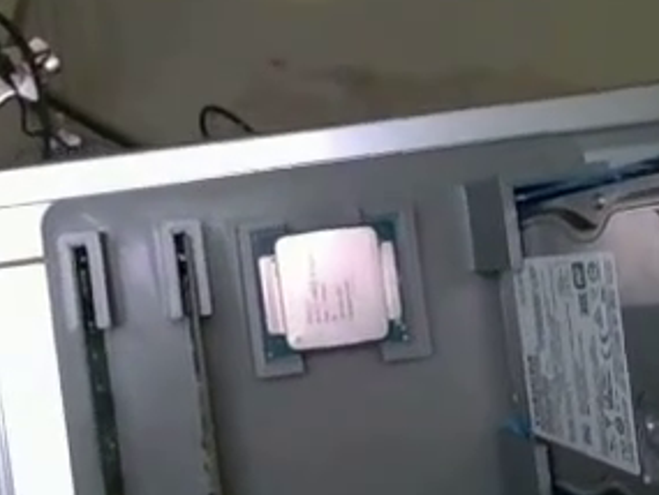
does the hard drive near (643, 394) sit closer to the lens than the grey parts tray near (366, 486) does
Yes

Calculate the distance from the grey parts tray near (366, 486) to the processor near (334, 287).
About 3.1 in

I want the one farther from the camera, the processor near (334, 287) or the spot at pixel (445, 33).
The spot at pixel (445, 33)

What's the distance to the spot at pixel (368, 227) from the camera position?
About 13.4 in

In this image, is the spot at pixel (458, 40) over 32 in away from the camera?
Yes

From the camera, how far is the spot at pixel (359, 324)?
About 13.3 in

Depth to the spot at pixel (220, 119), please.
About 47.6 in

